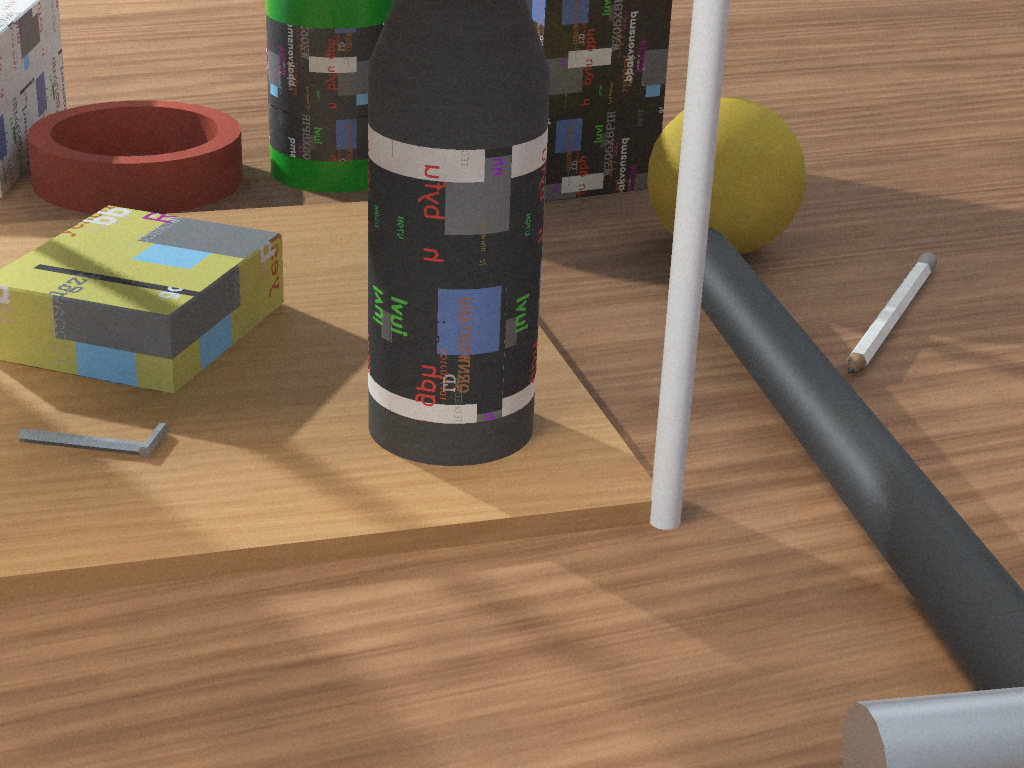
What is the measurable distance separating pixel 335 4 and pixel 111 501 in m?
0.313

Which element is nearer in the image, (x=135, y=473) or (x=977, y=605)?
(x=977, y=605)

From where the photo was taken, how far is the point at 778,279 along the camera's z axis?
2.245 feet

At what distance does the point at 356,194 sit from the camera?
75.9 cm

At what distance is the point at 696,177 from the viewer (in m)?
0.450

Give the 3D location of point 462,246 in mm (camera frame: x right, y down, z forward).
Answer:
(-14, -40, 481)

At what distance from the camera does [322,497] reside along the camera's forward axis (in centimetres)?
49.3

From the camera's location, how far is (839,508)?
515mm

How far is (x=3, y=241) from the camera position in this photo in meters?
0.669

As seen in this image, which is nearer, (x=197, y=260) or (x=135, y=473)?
(x=135, y=473)

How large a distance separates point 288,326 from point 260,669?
20.1 cm

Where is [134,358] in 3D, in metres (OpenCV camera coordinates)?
(-0.126, -0.009, 0.549)

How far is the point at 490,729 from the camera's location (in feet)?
1.342

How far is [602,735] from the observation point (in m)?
0.409

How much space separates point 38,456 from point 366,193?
286 mm

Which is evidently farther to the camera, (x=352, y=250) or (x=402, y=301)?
(x=352, y=250)

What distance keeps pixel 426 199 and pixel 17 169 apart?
1.150 feet
